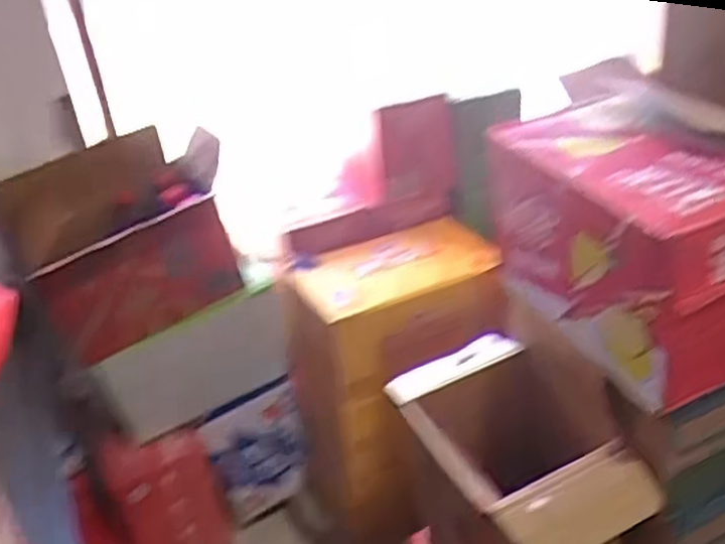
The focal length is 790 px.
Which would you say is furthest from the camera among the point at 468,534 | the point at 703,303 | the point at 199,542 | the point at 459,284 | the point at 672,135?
the point at 199,542

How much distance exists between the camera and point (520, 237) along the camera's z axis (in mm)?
955

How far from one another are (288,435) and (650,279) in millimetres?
1150

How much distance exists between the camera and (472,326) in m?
1.502

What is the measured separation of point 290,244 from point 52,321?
44.8cm

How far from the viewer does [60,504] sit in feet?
5.003

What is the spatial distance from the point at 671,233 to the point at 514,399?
16.95 inches

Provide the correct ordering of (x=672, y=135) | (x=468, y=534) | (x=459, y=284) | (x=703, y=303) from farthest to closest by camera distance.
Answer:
1. (x=459, y=284)
2. (x=468, y=534)
3. (x=672, y=135)
4. (x=703, y=303)

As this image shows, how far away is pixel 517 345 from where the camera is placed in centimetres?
107.7

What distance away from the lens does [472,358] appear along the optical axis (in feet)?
3.565

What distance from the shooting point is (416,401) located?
1.026 m

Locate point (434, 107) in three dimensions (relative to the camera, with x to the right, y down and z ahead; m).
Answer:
(0.137, -0.313, 1.487)

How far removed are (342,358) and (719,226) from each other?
797 millimetres

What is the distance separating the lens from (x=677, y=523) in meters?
0.941

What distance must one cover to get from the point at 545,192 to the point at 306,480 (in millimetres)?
1010

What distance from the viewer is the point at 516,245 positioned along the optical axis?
0.963 m

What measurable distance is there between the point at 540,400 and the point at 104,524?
3.186ft

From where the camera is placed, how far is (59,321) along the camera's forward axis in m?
1.413

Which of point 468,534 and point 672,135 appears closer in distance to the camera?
point 672,135

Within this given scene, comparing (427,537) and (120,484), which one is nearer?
(427,537)

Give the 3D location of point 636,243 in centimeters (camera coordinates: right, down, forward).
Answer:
(26.0, -2.7, 73.4)

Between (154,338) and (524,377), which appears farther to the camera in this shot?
(154,338)

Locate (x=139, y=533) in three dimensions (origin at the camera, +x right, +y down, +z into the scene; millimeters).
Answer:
(-457, 537, 1634)
